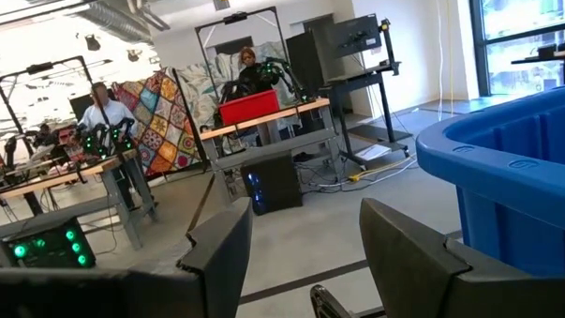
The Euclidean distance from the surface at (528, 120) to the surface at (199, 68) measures 5.06 m.
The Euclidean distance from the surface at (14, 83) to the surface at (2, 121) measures 0.44 m.
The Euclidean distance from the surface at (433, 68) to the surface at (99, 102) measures 5.01 m.
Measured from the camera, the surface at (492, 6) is 4.36 m away.
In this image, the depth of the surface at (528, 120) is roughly 0.21 m.
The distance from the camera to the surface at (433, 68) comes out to 5.15 m.
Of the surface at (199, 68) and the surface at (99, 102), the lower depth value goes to the surface at (99, 102).
